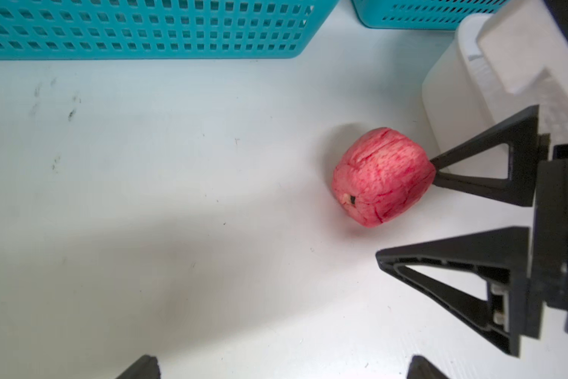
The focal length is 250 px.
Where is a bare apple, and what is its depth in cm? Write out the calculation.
Pixel: (383, 176)
Opposite edges: (350, 146), (410, 207)
Size in the image = √((410 - 350)² + (207 - 146)²) = 86 px
Real size ≈ 6.3 cm
Distance from the camera = focal length × real size / size in the image = 250 × 6.3 / 86 = 18.3 cm
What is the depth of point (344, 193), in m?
0.204
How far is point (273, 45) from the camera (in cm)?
23.4
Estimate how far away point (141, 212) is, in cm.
18.9
